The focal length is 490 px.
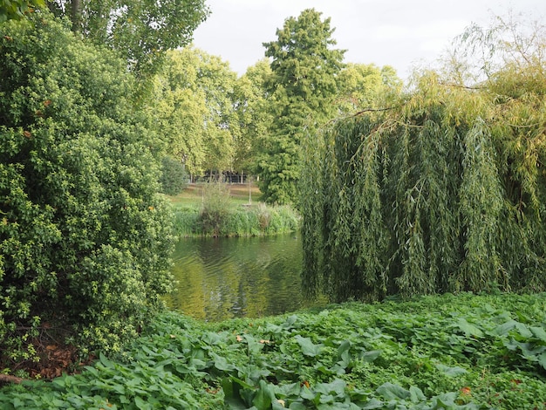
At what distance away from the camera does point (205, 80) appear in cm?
4003

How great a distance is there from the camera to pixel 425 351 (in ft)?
14.5

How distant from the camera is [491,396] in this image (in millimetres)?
3377

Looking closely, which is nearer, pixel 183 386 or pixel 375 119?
pixel 183 386

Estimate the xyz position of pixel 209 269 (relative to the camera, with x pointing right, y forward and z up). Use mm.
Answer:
(-1962, 15062, -1989)

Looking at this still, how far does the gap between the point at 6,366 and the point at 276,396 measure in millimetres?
2913

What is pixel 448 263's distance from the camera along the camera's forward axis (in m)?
7.69

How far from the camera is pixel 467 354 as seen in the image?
4.43 m

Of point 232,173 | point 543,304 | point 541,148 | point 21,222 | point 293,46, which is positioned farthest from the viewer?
point 232,173

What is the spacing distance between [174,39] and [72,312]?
21.2 ft

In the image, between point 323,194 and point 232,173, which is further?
point 232,173

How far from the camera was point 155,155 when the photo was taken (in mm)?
6391

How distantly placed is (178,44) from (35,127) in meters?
5.63

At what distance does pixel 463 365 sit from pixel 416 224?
3823 mm

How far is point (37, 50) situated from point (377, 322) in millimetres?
4575

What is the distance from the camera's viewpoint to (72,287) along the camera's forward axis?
4672 mm

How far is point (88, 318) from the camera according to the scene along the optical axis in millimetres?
4793

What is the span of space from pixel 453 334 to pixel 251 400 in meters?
2.43

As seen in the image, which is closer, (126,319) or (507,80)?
(126,319)

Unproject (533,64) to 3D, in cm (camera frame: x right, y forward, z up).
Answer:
(464, 865, 251)

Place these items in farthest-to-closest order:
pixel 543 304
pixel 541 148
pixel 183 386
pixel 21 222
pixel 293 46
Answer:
1. pixel 293 46
2. pixel 541 148
3. pixel 543 304
4. pixel 21 222
5. pixel 183 386

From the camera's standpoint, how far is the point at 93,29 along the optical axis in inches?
345

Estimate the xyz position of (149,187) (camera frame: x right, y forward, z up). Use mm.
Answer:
(-1369, 5383, 189)
